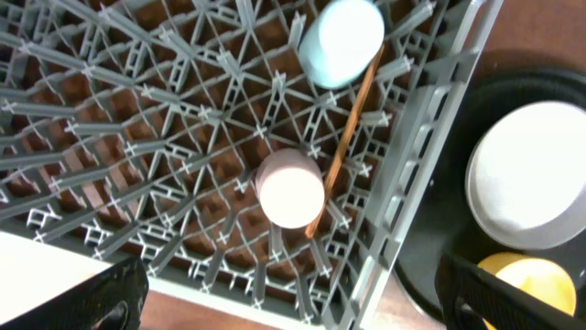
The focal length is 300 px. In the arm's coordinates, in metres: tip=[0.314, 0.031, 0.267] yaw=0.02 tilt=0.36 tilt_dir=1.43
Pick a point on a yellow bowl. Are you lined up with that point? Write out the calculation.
Yellow bowl: at (534, 274)
Spot straight below the gripper: (281, 185)
Error right in the image ≈ 0.336 m
Error up in the image ≈ -0.137 m
Image right, in the arm's axes = (cos(yaw), sin(yaw)) = (cos(0.02), sin(0.02)) = (1.000, 0.020)
Image up, in the arm's axes = (-sin(yaw), cos(yaw)) = (-0.020, 1.000)
Move = error right * image right + error up * image up = 0.336 * (1.000, 0.020) + (-0.137) * (-0.020, 1.000) = (0.339, -0.130) m
Goal = tip + move = (0.314, 0.031) + (0.339, -0.130) = (0.653, -0.099) m
Length of the move = sqrt(0.339^2 + (-0.130)^2) = 0.363 m
Lined up (within 0.02 m)? 0.363 >= 0.02, so no
